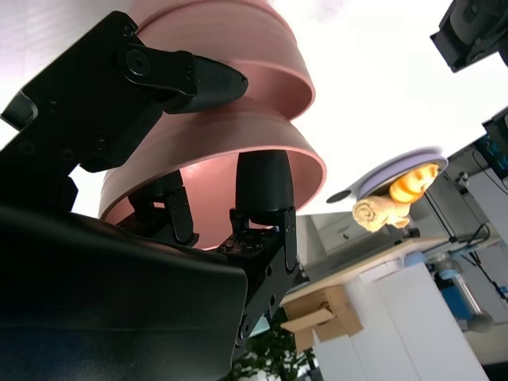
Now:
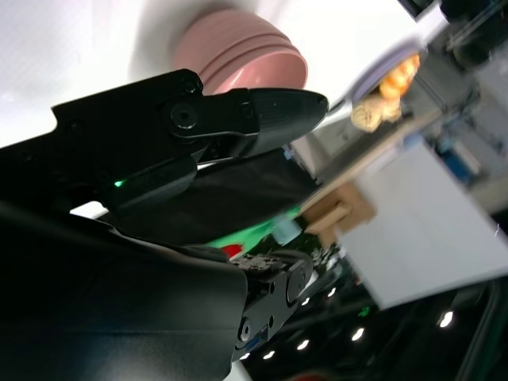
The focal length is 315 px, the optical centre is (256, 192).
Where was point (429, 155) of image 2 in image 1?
[430, 277]
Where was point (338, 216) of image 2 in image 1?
[320, 319]
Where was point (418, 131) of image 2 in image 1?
[422, 250]
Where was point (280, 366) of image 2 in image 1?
out of view
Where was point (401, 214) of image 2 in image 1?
[388, 336]
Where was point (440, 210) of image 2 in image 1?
[433, 344]
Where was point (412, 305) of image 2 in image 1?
out of view
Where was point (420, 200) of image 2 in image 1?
[412, 326]
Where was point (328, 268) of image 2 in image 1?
[299, 375]
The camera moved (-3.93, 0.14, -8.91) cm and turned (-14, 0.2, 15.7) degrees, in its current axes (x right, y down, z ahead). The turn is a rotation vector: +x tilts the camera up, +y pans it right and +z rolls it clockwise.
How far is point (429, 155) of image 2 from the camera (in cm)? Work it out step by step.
In image 1: (430, 277)
Lens distortion: small
Without the rotation = (430, 277) rotated by (14, -0.2, -15.7) degrees = (431, 150)
Parallax in y = 150 − 155 = -5 px, too small to triangulate
Depth by eye ≈ 172.7 cm
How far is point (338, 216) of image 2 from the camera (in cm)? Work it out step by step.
In image 1: (320, 319)
Lens distortion: small
Without the rotation = (320, 319) rotated by (14, -0.2, -15.7) degrees = (335, 217)
Parallax in x = 335 − 338 = -3 px, too small to triangulate
Depth by eye ≈ 204.2 cm
